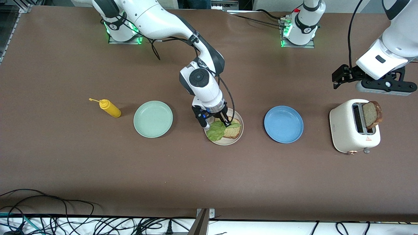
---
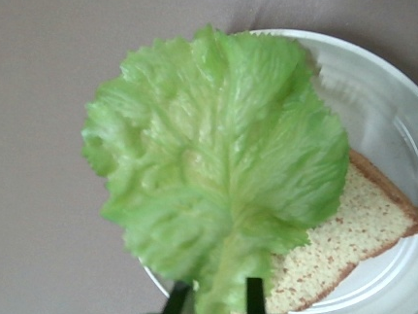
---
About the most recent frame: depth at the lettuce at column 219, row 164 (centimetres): 15
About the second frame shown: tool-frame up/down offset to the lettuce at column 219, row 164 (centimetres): up 6
